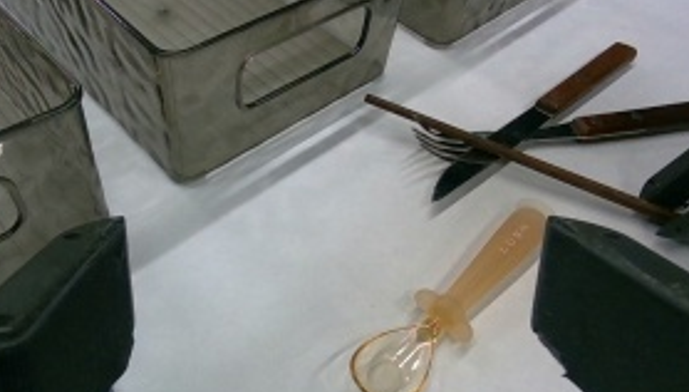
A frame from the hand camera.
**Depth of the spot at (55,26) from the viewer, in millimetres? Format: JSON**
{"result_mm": 271}

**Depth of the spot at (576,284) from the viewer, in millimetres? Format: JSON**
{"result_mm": 90}

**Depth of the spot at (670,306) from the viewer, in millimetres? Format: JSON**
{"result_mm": 74}

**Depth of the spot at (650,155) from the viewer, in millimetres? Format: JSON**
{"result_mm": 318}

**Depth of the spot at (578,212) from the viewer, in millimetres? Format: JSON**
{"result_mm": 281}

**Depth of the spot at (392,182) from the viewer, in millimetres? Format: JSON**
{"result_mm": 277}

